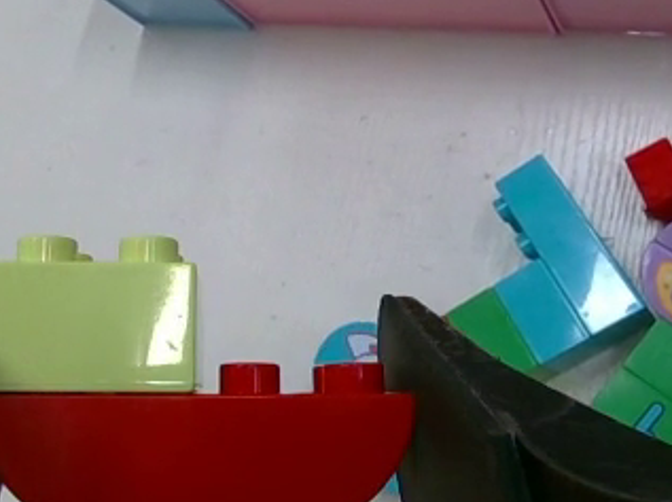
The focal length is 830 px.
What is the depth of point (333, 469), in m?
0.119
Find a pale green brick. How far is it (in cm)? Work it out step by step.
Pixel: (90, 325)
Edge pixels: (89, 257), (89, 392)
Apparent size = 392 - 257 = 135 px
Actual size ≈ 2.0 cm
Distance = focal length * actual size / apparent size = 830 * 2.0 / 135 = 12.3 cm
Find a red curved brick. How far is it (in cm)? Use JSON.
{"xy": [191, 467], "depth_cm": 11.8}
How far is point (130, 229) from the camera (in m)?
0.425
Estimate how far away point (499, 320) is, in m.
0.283
